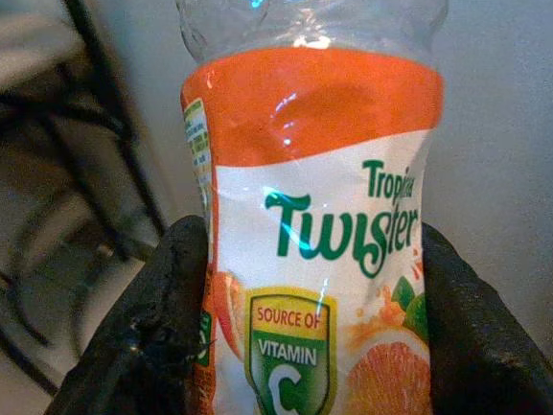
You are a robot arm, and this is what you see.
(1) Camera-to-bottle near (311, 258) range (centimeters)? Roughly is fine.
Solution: about 6 cm
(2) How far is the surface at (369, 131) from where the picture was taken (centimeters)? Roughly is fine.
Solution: about 6 cm
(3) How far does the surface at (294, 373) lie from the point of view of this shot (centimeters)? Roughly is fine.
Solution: about 6 cm
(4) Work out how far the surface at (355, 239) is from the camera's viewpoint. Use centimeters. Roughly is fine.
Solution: about 6 cm
